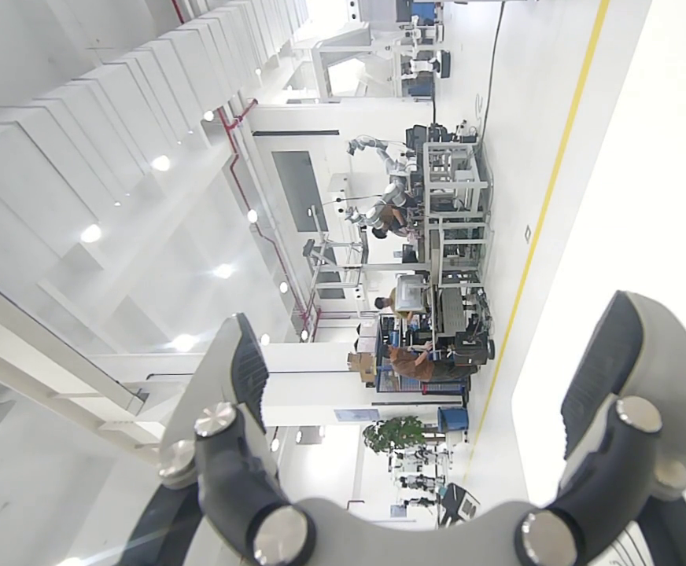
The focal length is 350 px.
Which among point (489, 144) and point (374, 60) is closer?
point (489, 144)

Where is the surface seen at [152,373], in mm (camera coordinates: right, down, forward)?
(-2872, 1428, 6252)

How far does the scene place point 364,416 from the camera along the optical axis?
6263mm

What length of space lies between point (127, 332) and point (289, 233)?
3658mm

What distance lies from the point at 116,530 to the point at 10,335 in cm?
308.5

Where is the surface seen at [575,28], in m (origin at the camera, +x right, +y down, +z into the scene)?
(1.384, -1.524, 1.870)

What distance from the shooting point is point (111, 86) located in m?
4.193

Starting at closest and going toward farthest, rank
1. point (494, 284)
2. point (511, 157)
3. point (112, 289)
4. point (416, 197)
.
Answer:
point (511, 157) → point (494, 284) → point (416, 197) → point (112, 289)

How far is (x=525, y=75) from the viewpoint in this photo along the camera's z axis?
2733 mm

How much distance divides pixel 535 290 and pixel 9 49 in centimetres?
532.6

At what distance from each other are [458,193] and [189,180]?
4173 millimetres

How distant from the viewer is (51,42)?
14.271ft

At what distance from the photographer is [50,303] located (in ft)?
16.022

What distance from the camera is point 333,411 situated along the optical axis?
6297 millimetres

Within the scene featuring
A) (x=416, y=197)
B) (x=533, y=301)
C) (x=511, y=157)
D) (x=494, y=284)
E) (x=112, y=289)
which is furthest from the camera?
(x=112, y=289)

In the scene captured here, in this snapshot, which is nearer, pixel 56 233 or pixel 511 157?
pixel 511 157

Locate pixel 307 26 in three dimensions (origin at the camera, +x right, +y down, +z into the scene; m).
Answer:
(-0.575, -4.839, 7.009)

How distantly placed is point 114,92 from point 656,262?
5.064m

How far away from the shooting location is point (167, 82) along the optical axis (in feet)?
15.508

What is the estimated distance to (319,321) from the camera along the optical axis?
8.200 m

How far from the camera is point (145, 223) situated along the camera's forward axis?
18.544 feet

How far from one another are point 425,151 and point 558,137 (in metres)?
2.526

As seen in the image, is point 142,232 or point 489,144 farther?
point 142,232
